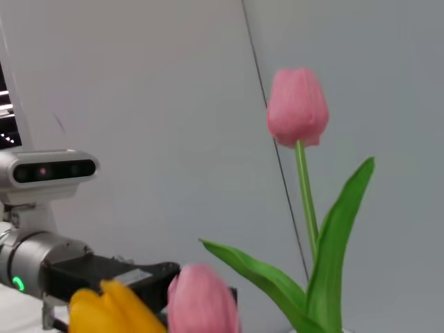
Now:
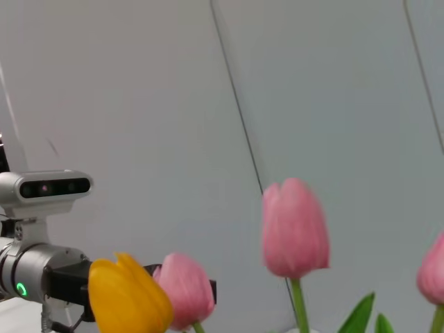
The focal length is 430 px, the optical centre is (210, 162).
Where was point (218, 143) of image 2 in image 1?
[240, 120]
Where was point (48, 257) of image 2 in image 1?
[46, 249]
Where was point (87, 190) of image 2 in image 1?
[91, 173]
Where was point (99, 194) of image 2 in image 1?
[109, 173]
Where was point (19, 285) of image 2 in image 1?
[15, 279]
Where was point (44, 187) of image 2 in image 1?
[42, 170]
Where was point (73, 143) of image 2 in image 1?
[81, 118]
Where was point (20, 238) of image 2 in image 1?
[17, 226]
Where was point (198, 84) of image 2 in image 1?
[219, 53]
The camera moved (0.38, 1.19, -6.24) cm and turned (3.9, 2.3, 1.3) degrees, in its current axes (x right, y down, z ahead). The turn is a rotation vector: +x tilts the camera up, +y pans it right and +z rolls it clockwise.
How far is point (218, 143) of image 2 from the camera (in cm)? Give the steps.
In image 1: (240, 120)
Lens distortion: small
With the camera's turn undone = (240, 120) rotated by (-3.9, -2.3, -1.3) degrees = (222, 149)
Shift in y = 149 − 143 = 6 px, too small to triangulate
Depth ≈ 73.4 cm
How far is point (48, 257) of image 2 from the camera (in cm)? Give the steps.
In image 1: (46, 249)
Lens distortion: small
With the camera's turn undone = (46, 249) rotated by (-3.9, -2.3, -1.3) degrees = (25, 286)
Shift in y = 286 − 257 = 29 px
Pixels from centre = 286 − 162 = 124 px
Depth = (focal length × move down − pixels from centre × move ahead) / shift = (430 × 1.19 − 124 × (-6.24)) / 29 = (511.7 − (-773.76)) / 29 = 1285.46 / 29 = 44.3 cm
